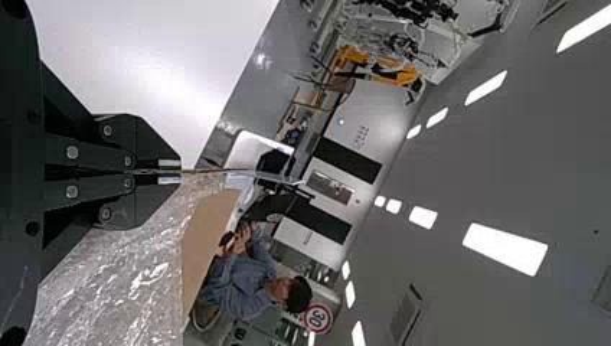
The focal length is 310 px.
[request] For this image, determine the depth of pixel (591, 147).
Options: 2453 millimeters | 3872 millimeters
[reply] 2453 millimeters
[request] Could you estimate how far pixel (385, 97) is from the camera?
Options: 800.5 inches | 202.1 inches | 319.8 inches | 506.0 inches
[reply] 319.8 inches
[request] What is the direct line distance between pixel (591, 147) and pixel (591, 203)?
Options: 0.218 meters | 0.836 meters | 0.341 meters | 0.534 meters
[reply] 0.534 meters
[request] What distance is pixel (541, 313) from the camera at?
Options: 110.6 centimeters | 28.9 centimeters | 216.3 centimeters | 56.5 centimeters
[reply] 216.3 centimeters
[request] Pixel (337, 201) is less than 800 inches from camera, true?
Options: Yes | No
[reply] Yes
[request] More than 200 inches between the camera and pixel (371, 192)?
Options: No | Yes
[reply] Yes
